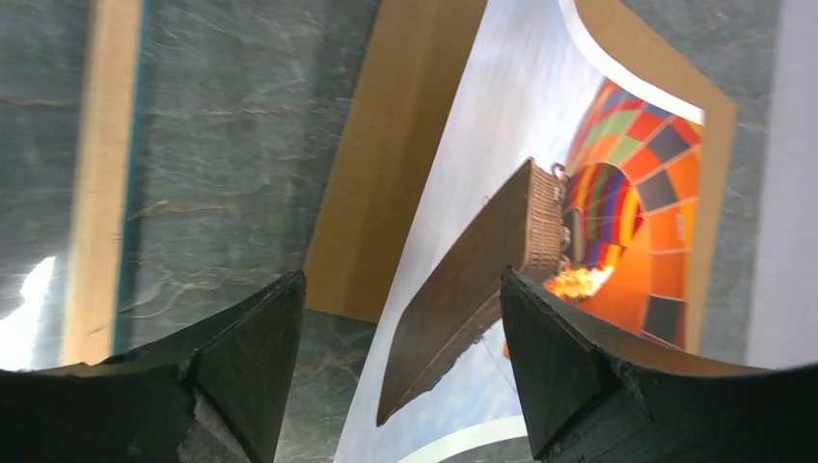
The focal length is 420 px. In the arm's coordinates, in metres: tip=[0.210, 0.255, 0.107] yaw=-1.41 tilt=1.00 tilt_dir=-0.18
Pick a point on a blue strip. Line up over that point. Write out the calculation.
Blue strip: pixel (123, 294)
Where the gripper would land: (325, 267)
Error right in the image ≈ -0.096 m
Error up in the image ≈ -0.010 m
Image right, in the arm's axes = (cos(yaw), sin(yaw)) = (cos(-1.41), sin(-1.41)) = (0.160, -0.987)
Image up, in the arm's axes = (-sin(yaw), cos(yaw)) = (0.987, 0.160)
Move = error right × image right + error up × image up = -0.096 × (0.160, -0.987) + (-0.010) × (0.987, 0.160) = (-0.025, 0.093) m
New position = tip + move = (0.210, 0.255) + (-0.025, 0.093) = (0.185, 0.348) m
Length of the move = √((-0.025)² + 0.093²) = 0.096 m
Lined up before moving (within 0.02 m)? 0.096 ≥ 0.02, so no
